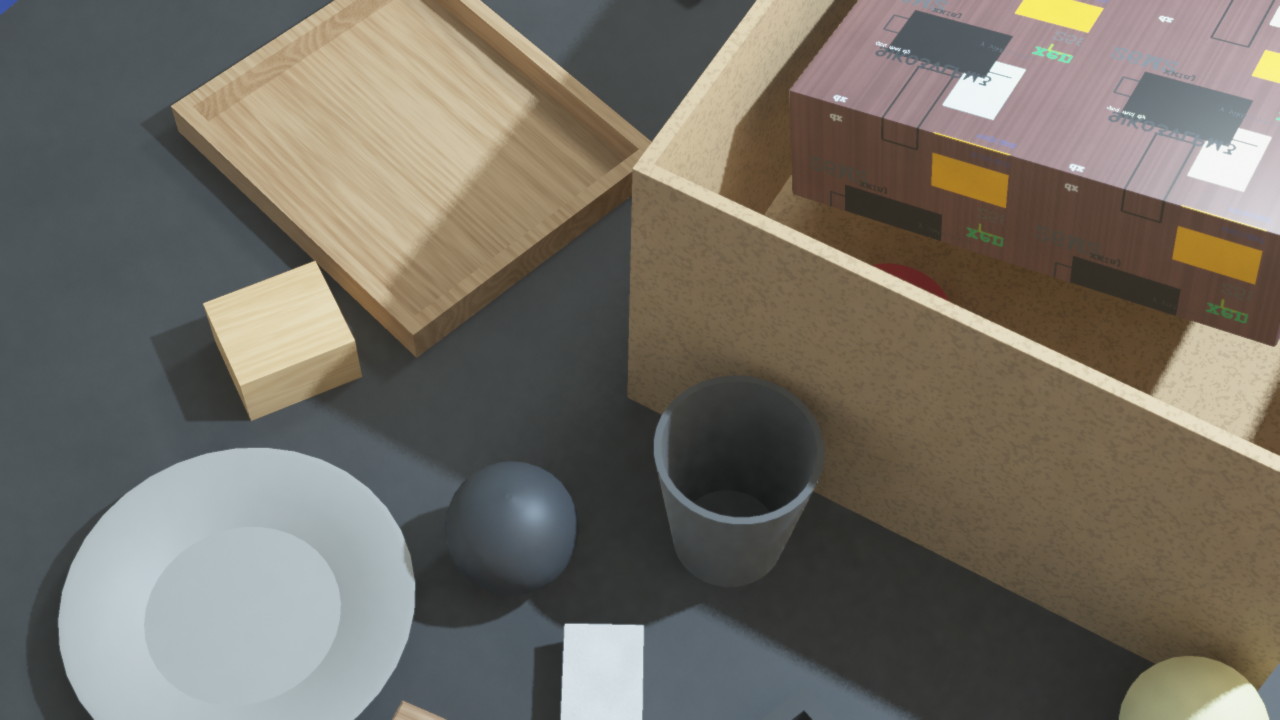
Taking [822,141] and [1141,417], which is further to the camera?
[822,141]

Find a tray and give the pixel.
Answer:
(415, 153)

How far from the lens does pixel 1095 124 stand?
0.749 meters

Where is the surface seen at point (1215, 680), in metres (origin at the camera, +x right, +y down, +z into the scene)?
(0.225, 0.125, 0.736)

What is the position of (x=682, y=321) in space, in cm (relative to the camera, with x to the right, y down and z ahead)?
(1.8, -1.6, 79.0)

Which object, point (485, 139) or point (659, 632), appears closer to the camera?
point (659, 632)

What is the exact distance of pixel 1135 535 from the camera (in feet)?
2.409

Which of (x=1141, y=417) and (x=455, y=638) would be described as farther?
(x=455, y=638)

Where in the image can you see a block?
(283, 340)

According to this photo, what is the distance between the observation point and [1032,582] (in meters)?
0.803

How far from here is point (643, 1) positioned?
99.8 cm

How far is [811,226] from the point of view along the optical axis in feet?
3.009

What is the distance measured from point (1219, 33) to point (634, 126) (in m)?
0.299

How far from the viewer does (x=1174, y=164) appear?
2.393ft

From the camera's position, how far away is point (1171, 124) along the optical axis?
2.444 feet

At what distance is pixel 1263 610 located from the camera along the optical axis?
2.386ft

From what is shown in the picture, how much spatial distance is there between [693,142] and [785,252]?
74mm

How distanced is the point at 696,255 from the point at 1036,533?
181mm

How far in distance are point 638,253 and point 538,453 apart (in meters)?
0.127
